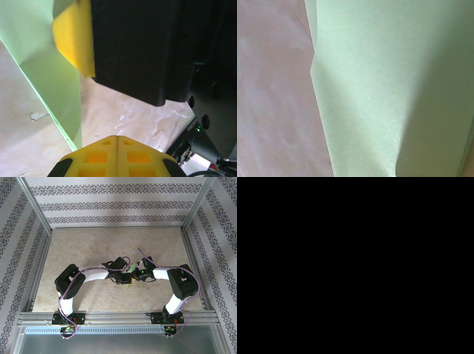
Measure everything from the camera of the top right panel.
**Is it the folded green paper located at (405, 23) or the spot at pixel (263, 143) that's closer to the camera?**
The folded green paper located at (405, 23)

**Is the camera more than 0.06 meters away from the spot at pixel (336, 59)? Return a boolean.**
True

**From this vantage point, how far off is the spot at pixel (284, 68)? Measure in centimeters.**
12.2 centimeters

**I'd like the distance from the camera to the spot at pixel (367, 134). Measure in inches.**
3.7 inches

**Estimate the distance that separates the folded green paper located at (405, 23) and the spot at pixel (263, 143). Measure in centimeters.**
11.1 centimeters

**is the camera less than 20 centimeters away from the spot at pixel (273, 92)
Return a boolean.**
True

